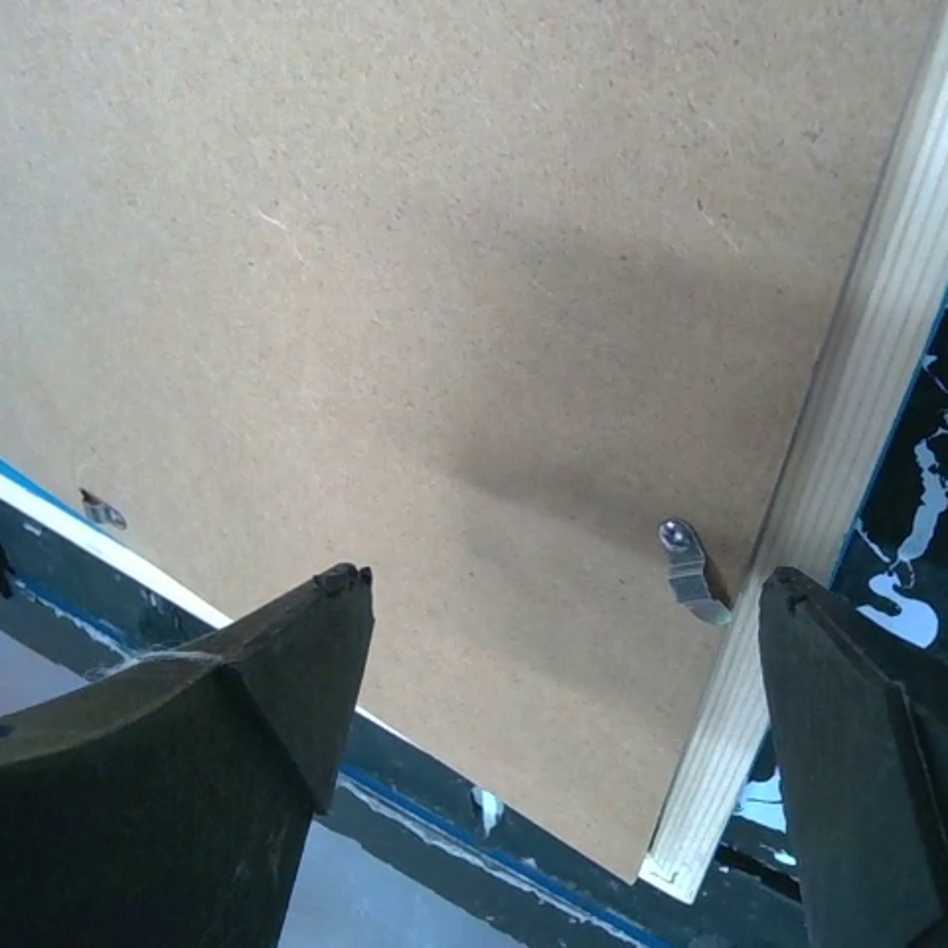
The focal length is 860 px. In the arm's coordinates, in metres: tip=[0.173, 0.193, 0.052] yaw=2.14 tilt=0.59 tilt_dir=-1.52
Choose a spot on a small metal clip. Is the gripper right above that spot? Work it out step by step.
Small metal clip: at (692, 577)
Spot straight below the gripper: (610, 528)
Gap right in the image ≈ 0.019 m
Gap up in the image ≈ -0.002 m
Image right, in the arm's axes = (cos(yaw), sin(yaw)) = (cos(2.14), sin(2.14)) = (-0.539, 0.842)
Image up, in the arm's axes = (-sin(yaw), cos(yaw)) = (-0.842, -0.539)
Move = gap right × image right + gap up × image up = 0.019 × (-0.539, 0.842) + (-0.002) × (-0.842, -0.539) = (-0.009, 0.017) m
Goal = tip + move = (0.173, 0.193) + (-0.009, 0.017) = (0.164, 0.210) m
Length of the move = √((-0.009)² + 0.017²) = 0.019 m
Lined up (within 0.02 m)? 0.019 < 0.02, so yes
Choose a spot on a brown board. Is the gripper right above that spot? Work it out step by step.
Brown board: at (360, 275)
Spot straight below the gripper: (610, 528)
Gap right in the image ≈ -0.052 m
Gap up in the image ≈ 0.041 m
Image right, in the arm's axes = (cos(yaw), sin(yaw)) = (cos(2.14), sin(2.14)) = (-0.539, 0.842)
Image up, in the arm's axes = (-sin(yaw), cos(yaw)) = (-0.842, -0.539)
Move = gap right × image right + gap up × image up = -0.052 × (-0.539, 0.842) + 0.041 × (-0.842, -0.539) = (-0.006, -0.066) m
Goal = tip + move = (0.173, 0.193) + (-0.006, -0.066) = (0.167, 0.127) m
Length of the move = √((-0.006)² + (-0.066)²) = 0.066 m
Lined up (within 0.02 m)? 0.066 ≥ 0.02, so no
